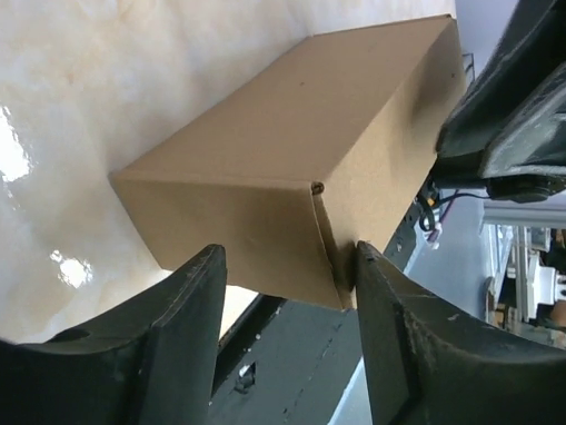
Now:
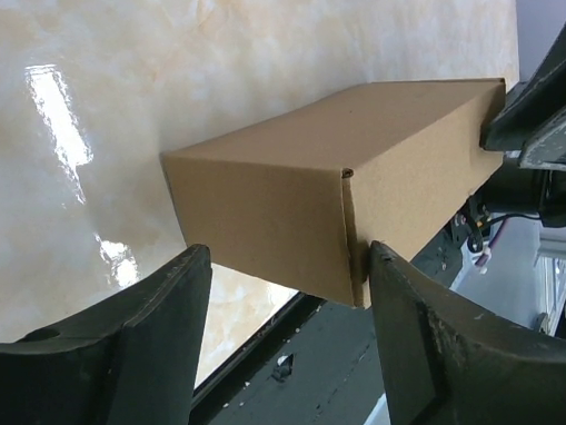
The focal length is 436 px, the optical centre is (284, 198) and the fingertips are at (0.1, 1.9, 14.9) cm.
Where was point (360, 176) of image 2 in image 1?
[331, 186]
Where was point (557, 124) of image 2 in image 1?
[528, 116]
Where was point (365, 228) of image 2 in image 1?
[343, 235]
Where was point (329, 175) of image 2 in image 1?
[299, 193]
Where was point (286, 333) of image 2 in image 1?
[246, 341]
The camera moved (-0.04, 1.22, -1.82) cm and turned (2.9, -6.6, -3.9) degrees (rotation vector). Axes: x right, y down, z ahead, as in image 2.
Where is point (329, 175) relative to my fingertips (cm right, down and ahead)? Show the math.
In image 1: (299, 193)
Lens distortion: small
With the camera's turn undone = (299, 193) rotated by (-2.9, 6.6, 3.9) degrees = (349, 218)
Disparity in y = 218 - 175 = 43 px
Pixels from centre = 218 - 198 = 20 px
Depth = (focal length · move down - pixels from centre · move ahead) / disparity = (436 · 1.22 - 20 · (-1.82)) / 43 = (531.92 - (-36.4)) / 43 = 568.32 / 43 = 13.2 cm
Right of the camera = (x - centre x) · depth / focal length = (329 - 284) · 13.2 / 436 = 1.4 cm
Down from the camera = (y - centre y) · depth / focal length = (175 - 198) · 13.2 / 436 = -0.7 cm
Offset = (right, down, depth) - fingertips = (1.4, -0.7, 13.2) - (0.1, 1.9, 14.9) = (1.3, -2.6, -1.7) cm
Between the fingers? no
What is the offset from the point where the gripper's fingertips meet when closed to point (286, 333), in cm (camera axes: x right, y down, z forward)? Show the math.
In image 1: (246, 341)
Lens distortion: small
With the camera's turn undone = (246, 341) rotated by (-2.9, 6.6, 3.9) degrees = (286, 364)
Disparity in y = 364 - 333 = 31 px
Pixels from centre = 364 - 198 = 166 px
Depth = (focal length · move down - pixels from centre · move ahead) / disparity = (436 · 1.22 - 166 · (-1.82)) / 31 = (531.92 - (-302.12)) / 31 = 834.04 / 31 = 26.9 cm
Right of the camera = (x - centre x) · depth / focal length = (286 - 284) · 26.9 / 436 = 0.1 cm
Down from the camera = (y - centre y) · depth / focal length = (333 - 198) · 26.9 / 436 = 8.3 cm
Offset = (right, down, depth) - fingertips = (0.1, 8.3, 26.9) - (0.1, 1.9, 14.9) = (0.0, 6.4, 12.0) cm
Between the fingers? no
